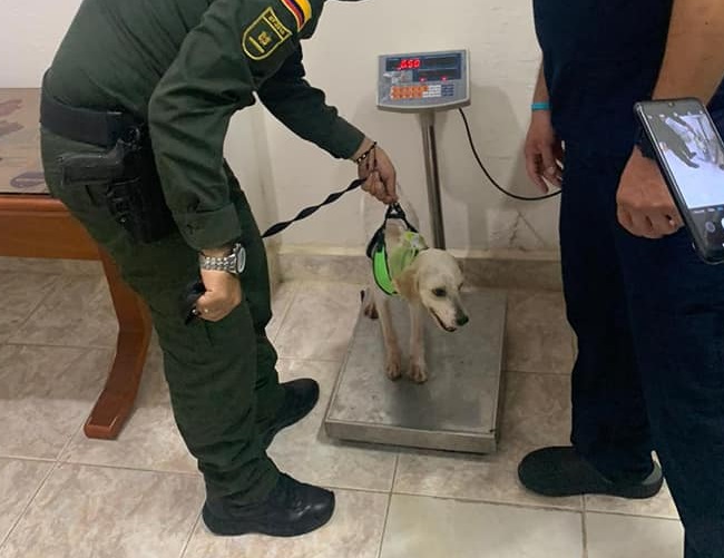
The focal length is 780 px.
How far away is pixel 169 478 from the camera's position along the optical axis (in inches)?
63.9

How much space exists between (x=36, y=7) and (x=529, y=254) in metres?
1.35

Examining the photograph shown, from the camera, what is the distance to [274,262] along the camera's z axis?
2141 mm

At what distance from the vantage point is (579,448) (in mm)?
1452

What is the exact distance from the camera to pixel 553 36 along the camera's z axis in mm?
1018

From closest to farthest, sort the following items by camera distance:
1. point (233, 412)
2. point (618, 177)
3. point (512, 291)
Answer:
point (618, 177) → point (233, 412) → point (512, 291)

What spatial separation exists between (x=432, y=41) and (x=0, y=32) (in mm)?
1061

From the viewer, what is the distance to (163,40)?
3.36 feet

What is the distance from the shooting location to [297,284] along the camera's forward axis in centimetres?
217

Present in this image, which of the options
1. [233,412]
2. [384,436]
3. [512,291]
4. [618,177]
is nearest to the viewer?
[618,177]

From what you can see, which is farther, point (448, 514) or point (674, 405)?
point (448, 514)

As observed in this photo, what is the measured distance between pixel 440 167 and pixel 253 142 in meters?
0.47

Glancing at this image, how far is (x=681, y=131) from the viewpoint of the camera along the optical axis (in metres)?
0.82

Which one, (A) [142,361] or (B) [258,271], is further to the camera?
(A) [142,361]

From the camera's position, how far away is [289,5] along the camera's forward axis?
0.96 metres

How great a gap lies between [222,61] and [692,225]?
0.57 metres

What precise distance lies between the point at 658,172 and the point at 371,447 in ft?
3.16

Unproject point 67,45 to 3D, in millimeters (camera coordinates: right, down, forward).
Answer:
(-408, -324, 1078)

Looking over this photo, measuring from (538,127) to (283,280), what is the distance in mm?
1077

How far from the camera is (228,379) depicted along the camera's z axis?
4.20 feet

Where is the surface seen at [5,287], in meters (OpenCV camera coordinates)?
(-1.05, 0.03, 2.28)

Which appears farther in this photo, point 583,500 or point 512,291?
point 512,291

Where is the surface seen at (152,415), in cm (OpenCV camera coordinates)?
(-48, 32, 178)
